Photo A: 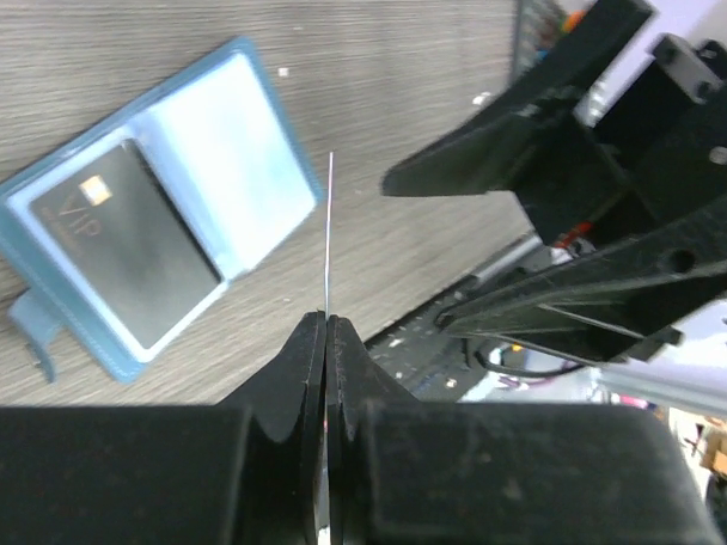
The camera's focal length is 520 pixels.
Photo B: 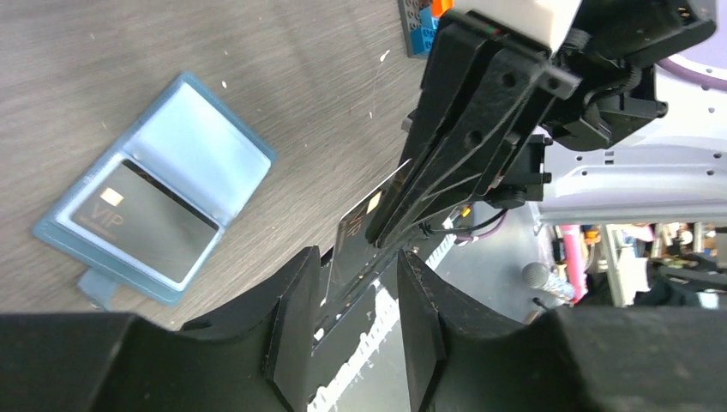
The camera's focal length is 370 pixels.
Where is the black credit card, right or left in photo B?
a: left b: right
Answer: a
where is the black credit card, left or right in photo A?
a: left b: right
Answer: a
